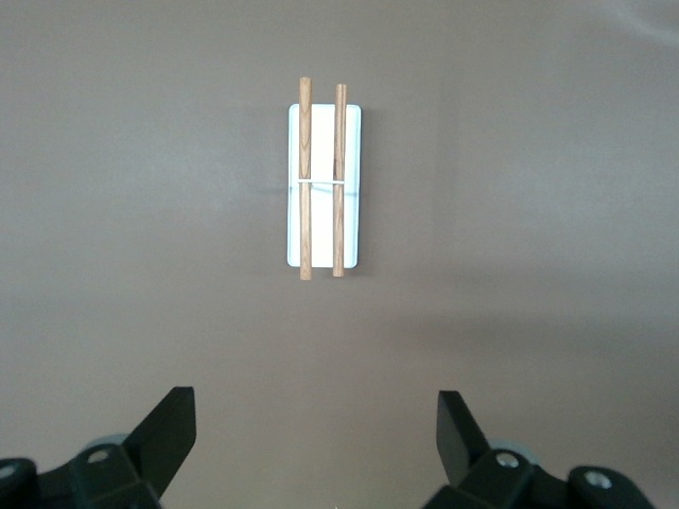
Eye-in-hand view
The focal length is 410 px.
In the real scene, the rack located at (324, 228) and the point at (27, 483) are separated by 20.8 in, point to point.
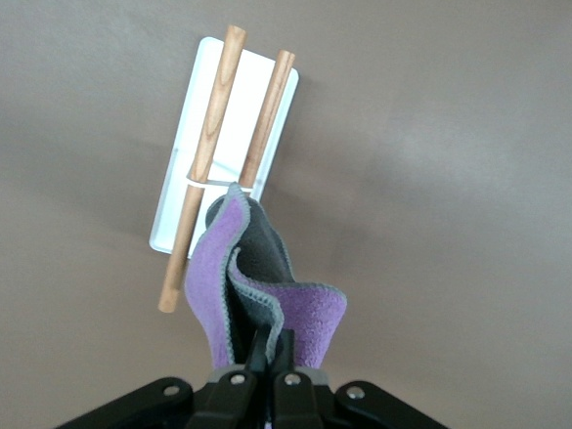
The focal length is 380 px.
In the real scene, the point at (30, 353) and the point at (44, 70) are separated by 13.1 in, point to point.
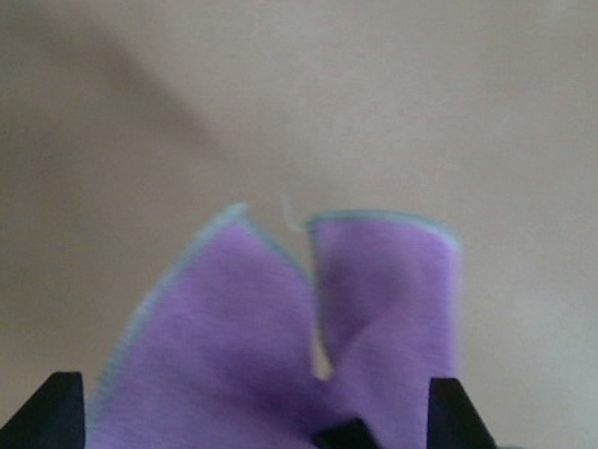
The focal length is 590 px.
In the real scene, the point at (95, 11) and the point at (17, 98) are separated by 3.4 in, point to point.
